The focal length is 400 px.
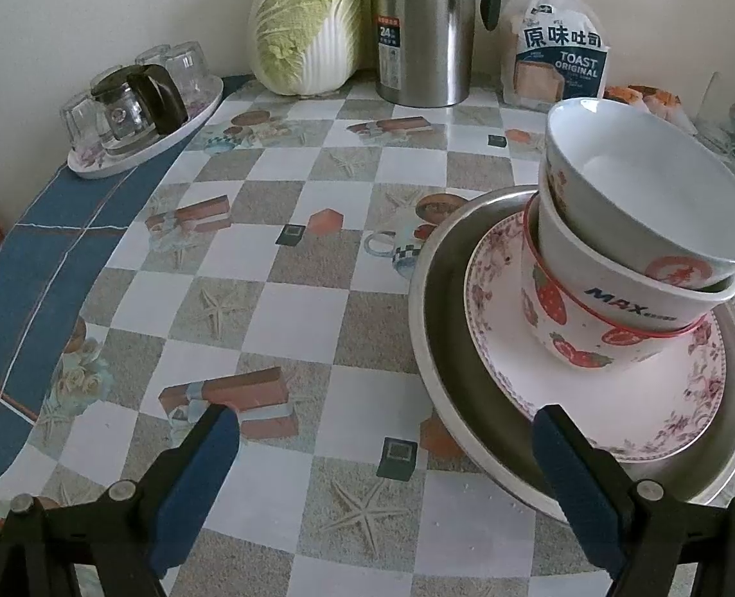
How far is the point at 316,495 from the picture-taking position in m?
0.207

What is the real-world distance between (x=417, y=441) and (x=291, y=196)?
0.249 metres

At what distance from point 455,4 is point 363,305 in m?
0.364

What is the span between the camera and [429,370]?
0.177m

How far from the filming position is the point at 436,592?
16.9 centimetres

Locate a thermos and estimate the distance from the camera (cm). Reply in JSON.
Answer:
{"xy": [426, 2], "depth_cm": 34.8}

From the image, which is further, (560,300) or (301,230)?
(301,230)

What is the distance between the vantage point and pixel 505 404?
0.170 m

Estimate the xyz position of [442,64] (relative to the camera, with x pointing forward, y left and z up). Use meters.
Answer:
(0.409, -0.088, 0.282)

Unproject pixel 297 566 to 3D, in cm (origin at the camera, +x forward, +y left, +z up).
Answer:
(18.2, 4.1, -15.0)

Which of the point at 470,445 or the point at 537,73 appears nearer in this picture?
the point at 470,445

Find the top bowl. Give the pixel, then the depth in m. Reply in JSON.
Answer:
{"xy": [655, 201], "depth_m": 0.158}

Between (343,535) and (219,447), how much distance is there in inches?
5.38

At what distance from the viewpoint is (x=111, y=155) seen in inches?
17.41

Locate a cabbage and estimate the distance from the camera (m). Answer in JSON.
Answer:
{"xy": [308, 21], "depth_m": 0.370}

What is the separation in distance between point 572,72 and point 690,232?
0.341m

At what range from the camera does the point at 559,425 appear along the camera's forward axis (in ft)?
0.300

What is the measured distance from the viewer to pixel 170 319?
28.7cm

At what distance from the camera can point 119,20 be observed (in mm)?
466

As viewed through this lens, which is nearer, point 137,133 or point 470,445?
point 470,445
